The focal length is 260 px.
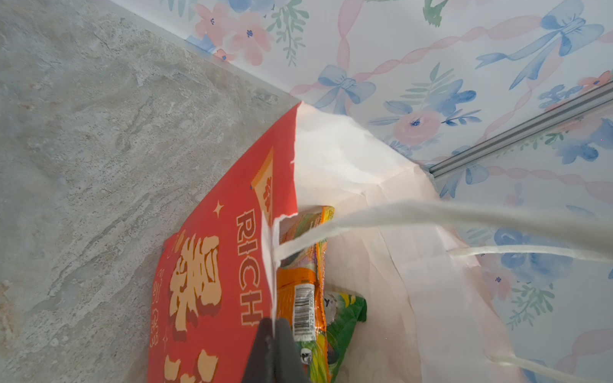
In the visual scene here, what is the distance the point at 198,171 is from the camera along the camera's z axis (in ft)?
1.19

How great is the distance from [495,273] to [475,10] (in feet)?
2.06

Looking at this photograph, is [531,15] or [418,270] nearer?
[418,270]

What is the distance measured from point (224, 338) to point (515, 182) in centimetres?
91.8

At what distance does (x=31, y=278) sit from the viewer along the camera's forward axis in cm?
21.4

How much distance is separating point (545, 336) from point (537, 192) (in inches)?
12.87

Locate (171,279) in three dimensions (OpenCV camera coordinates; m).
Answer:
(-0.101, 0.061, 0.181)

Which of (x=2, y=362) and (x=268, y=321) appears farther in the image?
(x=2, y=362)

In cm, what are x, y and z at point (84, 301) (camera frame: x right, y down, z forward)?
(-22.2, 10.3, 23.3)

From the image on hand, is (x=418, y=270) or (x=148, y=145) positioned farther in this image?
(x=148, y=145)

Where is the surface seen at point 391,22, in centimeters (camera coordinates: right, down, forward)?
(15.3, -29.1, 48.5)

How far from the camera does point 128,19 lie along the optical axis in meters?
0.37

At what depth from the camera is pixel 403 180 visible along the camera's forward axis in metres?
0.22

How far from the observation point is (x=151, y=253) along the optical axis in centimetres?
28.7

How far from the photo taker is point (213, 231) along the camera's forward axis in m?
0.14

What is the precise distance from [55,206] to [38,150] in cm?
6.5

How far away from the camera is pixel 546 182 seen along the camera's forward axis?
0.74 metres

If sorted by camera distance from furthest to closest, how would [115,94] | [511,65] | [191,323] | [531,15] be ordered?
[511,65], [531,15], [115,94], [191,323]

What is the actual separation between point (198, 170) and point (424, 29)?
0.48 m

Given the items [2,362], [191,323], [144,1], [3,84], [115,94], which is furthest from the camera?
[144,1]

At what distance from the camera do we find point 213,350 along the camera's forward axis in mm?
113

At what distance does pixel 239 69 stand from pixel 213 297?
484mm

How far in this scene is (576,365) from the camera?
2.094 feet
